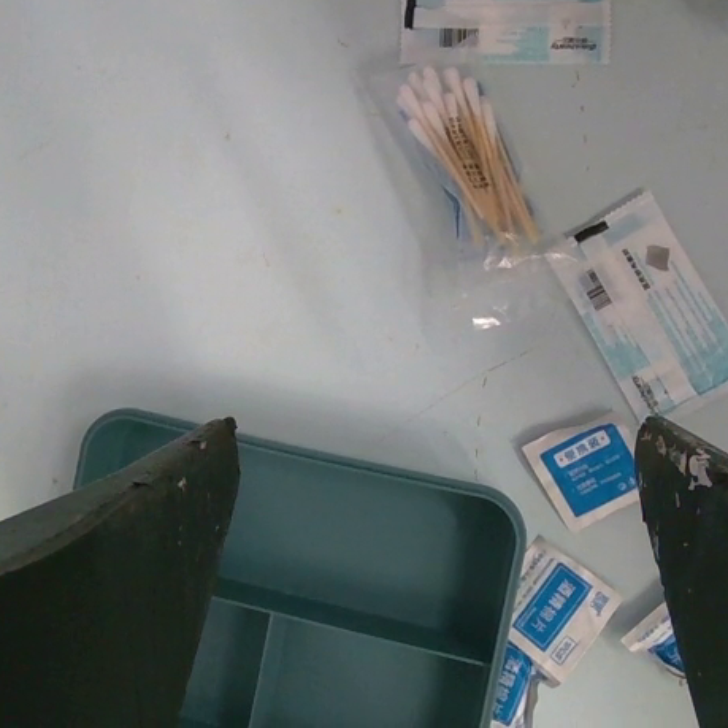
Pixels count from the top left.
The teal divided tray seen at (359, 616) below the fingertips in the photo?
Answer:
yes
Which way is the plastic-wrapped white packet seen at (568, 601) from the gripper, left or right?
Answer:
right
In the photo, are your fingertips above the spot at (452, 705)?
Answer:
yes
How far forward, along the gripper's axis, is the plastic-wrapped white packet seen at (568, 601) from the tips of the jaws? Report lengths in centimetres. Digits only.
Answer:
3.6
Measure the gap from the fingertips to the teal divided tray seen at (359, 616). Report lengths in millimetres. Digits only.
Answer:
214
